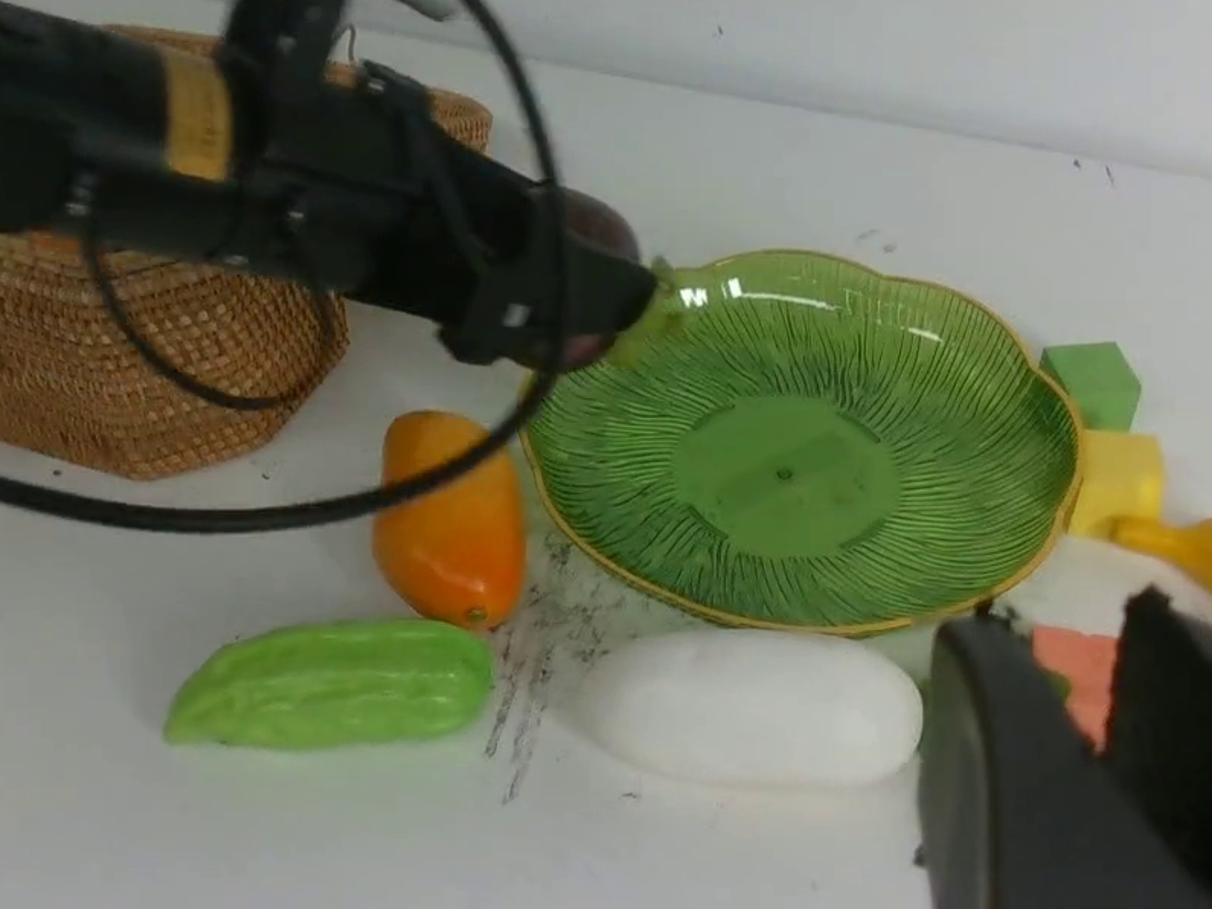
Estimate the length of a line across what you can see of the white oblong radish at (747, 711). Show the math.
Actual size ≈ 5.8 cm
Endpoints: (747, 630), (747, 786)
Size in the image = 786 - 630 = 156 px
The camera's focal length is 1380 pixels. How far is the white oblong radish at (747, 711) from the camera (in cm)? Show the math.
Depth = focal length * actual size / size in the image = 1380 * 5.8 / 156 = 51.3 cm
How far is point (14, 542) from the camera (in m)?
0.65
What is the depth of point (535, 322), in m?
0.41
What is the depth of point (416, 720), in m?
0.54
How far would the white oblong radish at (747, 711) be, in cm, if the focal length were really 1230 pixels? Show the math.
Depth = focal length * actual size / size in the image = 1230 * 5.8 / 156 = 45.7 cm
